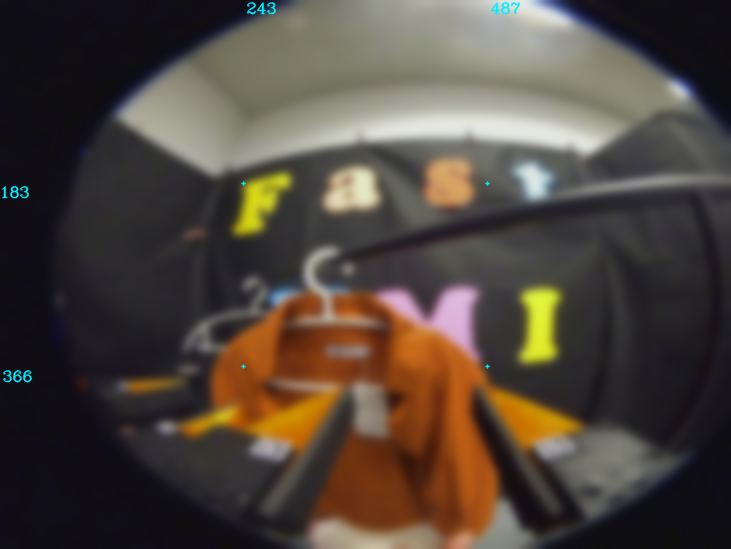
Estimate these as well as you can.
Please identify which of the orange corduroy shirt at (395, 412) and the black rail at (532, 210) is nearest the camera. the black rail
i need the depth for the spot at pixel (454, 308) 743 millimetres
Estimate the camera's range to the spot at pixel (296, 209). 960 millimetres
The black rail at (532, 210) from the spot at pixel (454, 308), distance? 682 millimetres
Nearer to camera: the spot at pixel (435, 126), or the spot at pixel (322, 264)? the spot at pixel (322, 264)
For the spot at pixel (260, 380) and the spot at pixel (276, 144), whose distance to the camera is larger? the spot at pixel (276, 144)
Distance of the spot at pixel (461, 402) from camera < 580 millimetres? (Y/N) Y
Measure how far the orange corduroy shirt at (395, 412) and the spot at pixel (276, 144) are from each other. 1992 millimetres
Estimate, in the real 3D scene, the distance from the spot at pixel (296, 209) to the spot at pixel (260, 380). 857 millimetres
